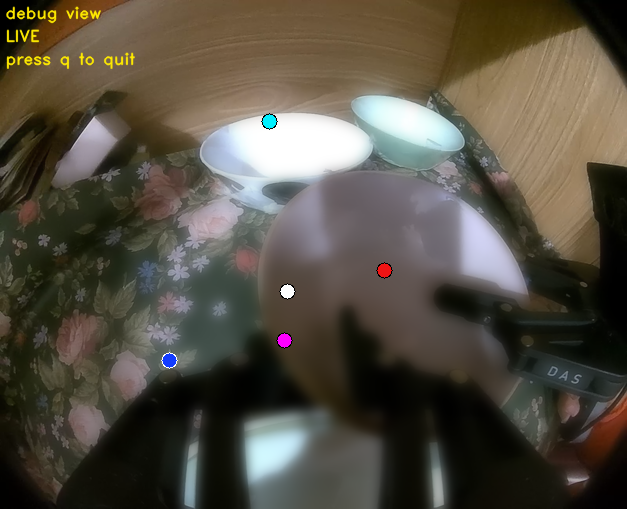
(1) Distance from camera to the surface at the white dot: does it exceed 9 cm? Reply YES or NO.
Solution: YES
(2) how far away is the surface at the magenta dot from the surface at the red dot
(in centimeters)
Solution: about 9.3 cm
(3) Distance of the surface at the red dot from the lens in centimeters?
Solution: about 15.6 cm
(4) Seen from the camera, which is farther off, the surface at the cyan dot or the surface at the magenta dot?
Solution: the surface at the cyan dot
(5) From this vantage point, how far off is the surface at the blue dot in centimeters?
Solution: about 11.9 cm
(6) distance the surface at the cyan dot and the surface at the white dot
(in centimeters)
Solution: about 19.6 cm
